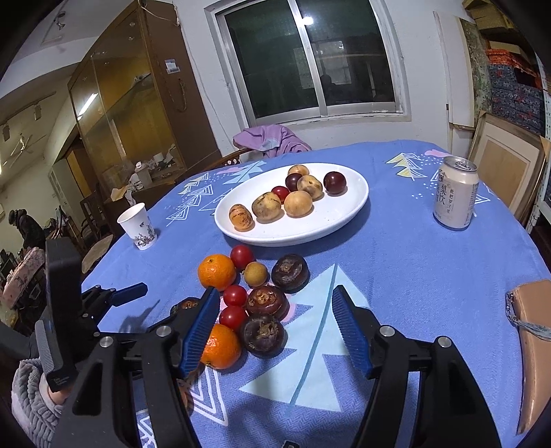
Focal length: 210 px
Could you tell me how far apart pixel [350, 69] and pixel [212, 169] really are (cm)?
~111.8 cm
I'd like the distance from the camera to pixel [406, 274]. Measure in cm.
~20.1 cm
Estimate the distance between the camera and pixel [309, 113]. Measure in cm.
~129.8 cm
